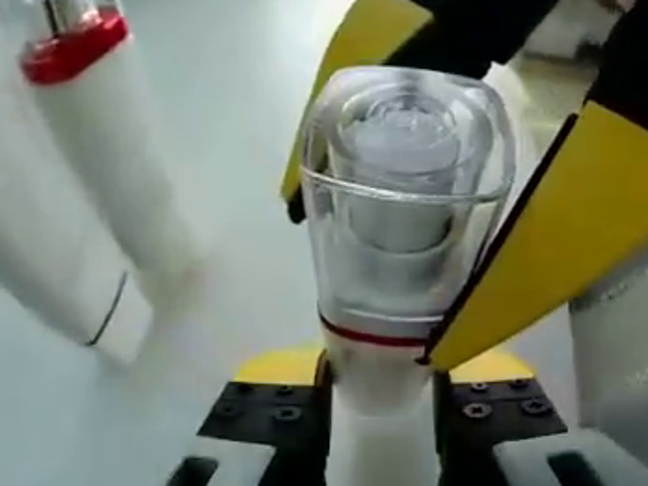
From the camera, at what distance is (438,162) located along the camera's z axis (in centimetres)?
5.3

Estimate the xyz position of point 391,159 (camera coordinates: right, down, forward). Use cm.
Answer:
(0.9, -1.2, 5.3)

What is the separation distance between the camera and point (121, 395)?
0.157m

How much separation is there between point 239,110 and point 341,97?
0.249 m

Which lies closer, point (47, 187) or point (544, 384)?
point (47, 187)

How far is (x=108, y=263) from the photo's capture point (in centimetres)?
14.5

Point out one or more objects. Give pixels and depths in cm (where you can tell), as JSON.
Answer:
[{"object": "clear cap", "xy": [401, 207]}, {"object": "white table", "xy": [237, 73], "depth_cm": 32.1}, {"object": "red-collared pump bottle", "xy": [97, 110], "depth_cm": 11.2}]

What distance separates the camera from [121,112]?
0.397 feet

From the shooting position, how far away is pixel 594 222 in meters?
0.044

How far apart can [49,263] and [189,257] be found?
0.273 ft

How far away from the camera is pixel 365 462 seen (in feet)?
0.447

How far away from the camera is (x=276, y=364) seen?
10.5 cm

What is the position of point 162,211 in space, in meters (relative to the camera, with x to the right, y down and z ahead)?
(-0.069, -0.011, 0.159)

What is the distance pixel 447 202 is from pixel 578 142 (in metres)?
0.021

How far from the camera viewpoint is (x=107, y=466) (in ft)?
0.444

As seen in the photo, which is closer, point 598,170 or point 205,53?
point 598,170

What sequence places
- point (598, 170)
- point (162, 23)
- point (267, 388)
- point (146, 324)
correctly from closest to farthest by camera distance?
point (598, 170), point (267, 388), point (146, 324), point (162, 23)

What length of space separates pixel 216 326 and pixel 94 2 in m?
0.143
